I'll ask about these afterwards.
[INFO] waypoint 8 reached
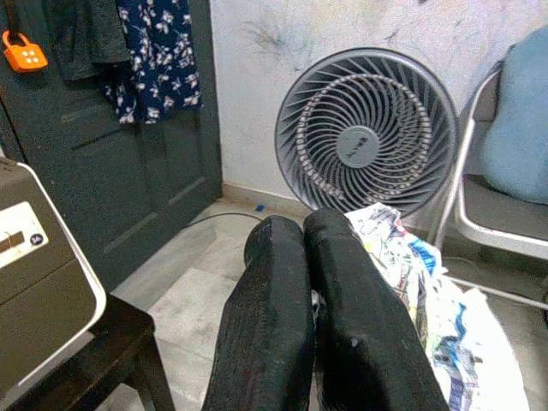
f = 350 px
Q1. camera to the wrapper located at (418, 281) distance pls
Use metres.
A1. 0.111 meters.

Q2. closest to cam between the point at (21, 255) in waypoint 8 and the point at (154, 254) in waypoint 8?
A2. The point at (21, 255) in waypoint 8.

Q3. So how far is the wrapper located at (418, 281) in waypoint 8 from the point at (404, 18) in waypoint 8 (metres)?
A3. 1.106 meters.

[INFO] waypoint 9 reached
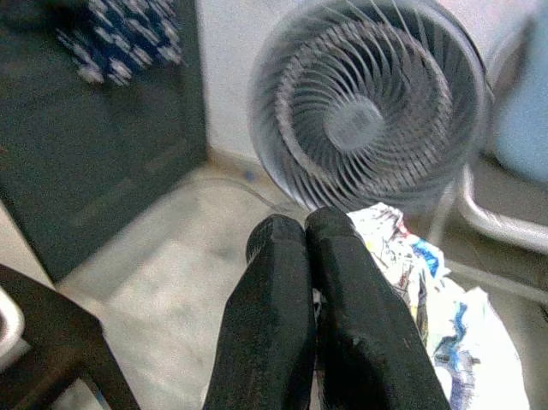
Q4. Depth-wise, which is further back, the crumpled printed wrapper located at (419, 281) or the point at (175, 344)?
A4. The point at (175, 344).

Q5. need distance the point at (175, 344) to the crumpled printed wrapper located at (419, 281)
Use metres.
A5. 0.863 meters.

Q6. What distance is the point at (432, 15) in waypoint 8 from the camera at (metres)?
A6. 0.976 meters.

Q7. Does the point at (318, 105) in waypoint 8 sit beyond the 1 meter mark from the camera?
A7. No.

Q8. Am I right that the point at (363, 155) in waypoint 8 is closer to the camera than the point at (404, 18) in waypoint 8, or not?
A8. Yes.

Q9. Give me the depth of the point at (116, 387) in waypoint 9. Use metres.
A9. 0.518 meters.

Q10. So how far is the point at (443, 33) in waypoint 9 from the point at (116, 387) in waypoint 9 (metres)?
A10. 0.625 meters.

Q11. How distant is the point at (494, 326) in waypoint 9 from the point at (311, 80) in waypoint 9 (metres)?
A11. 0.330 meters.

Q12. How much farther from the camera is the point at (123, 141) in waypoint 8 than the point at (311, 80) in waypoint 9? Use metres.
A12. 0.615 meters.

